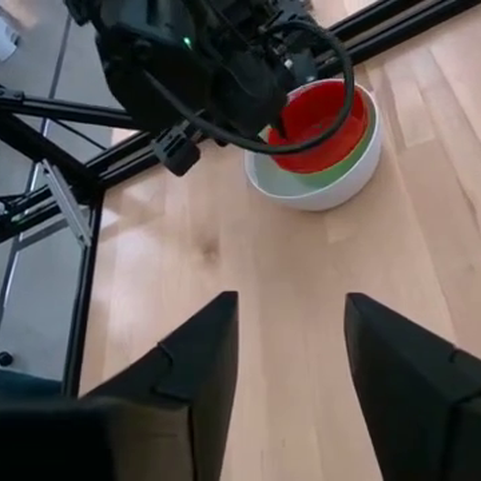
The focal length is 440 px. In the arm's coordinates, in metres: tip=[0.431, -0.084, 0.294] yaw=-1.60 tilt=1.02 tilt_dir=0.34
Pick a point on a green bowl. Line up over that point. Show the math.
Green bowl: at (361, 144)
Where the gripper would land: (468, 442)
Offset right in the image ≈ -0.032 m
Offset up in the image ≈ 0.280 m
Image right, in the arm's axes = (cos(yaw), sin(yaw)) = (cos(-1.60), sin(-1.60)) = (-0.029, -1.000)
Image up, in the arm's axes = (-sin(yaw), cos(yaw)) = (1.000, -0.029)
Move = offset right * image right + offset up * image up = -0.032 * (-0.029, -1.000) + 0.280 * (1.000, -0.029) = (0.281, 0.024) m
New position = tip + move = (0.431, -0.084) + (0.281, 0.024) = (0.712, -0.060) m
Length of the move = sqrt(0.281^2 + 0.024^2) = 0.282 m
Already lined up (within 0.02 m)? 0.282 >= 0.02, so no
